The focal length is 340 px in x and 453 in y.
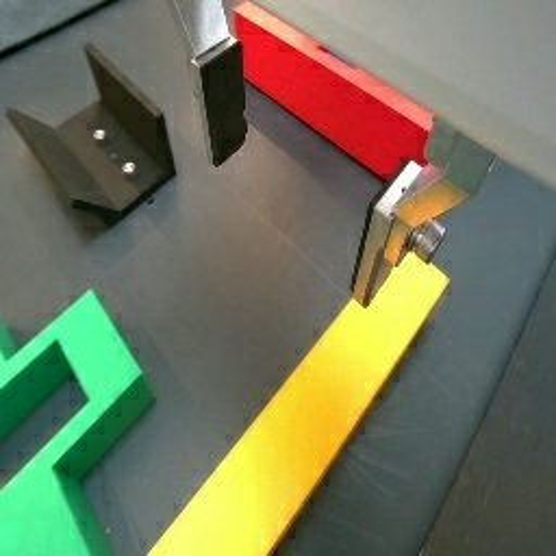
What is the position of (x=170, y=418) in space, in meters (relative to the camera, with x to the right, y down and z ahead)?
(-0.063, 0.066, 0.211)

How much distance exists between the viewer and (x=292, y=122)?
33.7 cm

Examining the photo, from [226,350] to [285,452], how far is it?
3.11 inches

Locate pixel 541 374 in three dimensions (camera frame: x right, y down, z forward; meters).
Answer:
(0.158, 0.042, 0.196)

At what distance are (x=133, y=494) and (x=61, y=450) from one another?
0.142 feet

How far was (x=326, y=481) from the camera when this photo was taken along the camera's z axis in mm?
194

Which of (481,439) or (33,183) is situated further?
(33,183)

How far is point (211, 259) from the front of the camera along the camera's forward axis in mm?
264

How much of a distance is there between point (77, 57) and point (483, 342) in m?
0.466

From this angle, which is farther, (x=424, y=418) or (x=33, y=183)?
(x=33, y=183)

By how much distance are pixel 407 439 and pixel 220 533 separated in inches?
4.65

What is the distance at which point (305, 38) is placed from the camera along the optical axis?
0.998 feet

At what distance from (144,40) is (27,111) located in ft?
0.477

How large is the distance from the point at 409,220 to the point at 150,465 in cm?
17.6

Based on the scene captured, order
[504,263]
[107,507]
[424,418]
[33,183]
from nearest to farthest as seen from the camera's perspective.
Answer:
1. [107,507]
2. [424,418]
3. [504,263]
4. [33,183]

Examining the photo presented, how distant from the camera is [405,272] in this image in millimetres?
213

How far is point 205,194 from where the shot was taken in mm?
295

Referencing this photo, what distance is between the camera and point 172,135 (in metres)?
0.329

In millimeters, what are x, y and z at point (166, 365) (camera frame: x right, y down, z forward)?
(-71, 44, 226)

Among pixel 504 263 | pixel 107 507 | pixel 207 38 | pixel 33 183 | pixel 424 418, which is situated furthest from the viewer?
pixel 33 183

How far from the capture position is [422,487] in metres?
0.192

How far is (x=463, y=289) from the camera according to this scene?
0.250 m

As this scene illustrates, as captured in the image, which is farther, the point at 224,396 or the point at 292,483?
the point at 224,396
